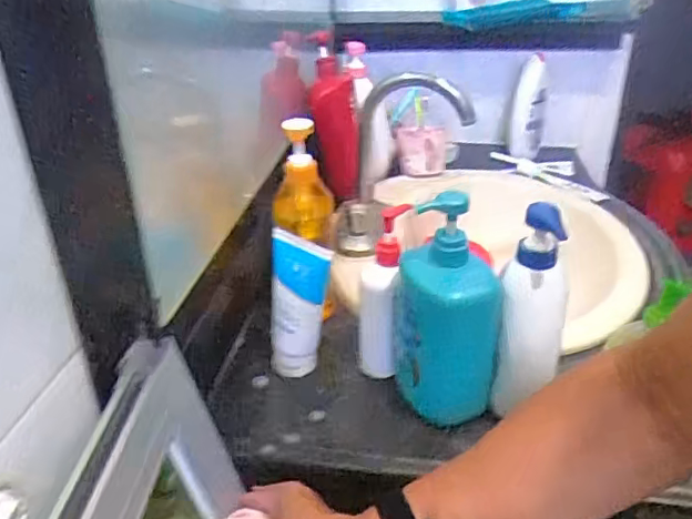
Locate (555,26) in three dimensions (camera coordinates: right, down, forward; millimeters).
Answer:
(384, -429, 1169)

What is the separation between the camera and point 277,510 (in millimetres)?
480

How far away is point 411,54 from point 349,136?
302mm

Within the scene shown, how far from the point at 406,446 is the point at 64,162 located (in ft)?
1.31

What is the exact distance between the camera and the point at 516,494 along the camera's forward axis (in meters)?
0.41

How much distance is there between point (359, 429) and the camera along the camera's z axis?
25.12 inches

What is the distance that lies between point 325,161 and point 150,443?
66.4 cm

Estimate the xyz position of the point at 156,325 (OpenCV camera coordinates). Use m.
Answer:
(-0.161, 0.056, 0.541)

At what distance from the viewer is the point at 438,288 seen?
0.56 m

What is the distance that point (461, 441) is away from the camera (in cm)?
61.9

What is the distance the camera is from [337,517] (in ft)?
1.45

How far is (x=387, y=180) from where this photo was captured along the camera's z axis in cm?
112.1

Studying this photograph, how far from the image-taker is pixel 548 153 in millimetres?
1320

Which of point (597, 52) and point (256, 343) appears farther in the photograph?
point (597, 52)

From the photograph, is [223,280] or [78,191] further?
[223,280]

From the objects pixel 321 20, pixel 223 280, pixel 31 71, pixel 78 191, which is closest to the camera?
pixel 31 71

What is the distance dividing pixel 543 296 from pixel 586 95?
32.23 inches

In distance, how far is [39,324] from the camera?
42.5 cm

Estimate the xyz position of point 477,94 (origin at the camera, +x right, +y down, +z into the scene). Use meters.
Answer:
(0.254, -0.318, 1.230)

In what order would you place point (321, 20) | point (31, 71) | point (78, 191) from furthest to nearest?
point (321, 20) > point (78, 191) > point (31, 71)

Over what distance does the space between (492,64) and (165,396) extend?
97.7 centimetres

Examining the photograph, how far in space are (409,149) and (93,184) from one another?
729mm

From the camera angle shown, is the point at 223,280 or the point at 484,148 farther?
the point at 484,148
